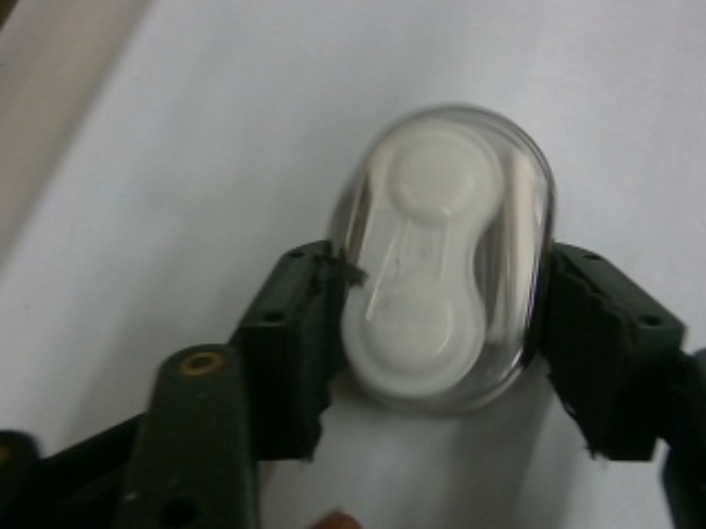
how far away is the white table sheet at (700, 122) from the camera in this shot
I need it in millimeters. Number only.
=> 109
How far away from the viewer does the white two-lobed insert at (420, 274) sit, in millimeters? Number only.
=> 84
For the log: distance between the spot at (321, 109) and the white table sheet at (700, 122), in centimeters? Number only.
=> 9
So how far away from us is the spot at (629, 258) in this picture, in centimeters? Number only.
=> 10
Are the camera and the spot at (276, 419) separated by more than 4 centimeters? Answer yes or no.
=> Yes
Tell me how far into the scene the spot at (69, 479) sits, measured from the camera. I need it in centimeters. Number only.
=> 6
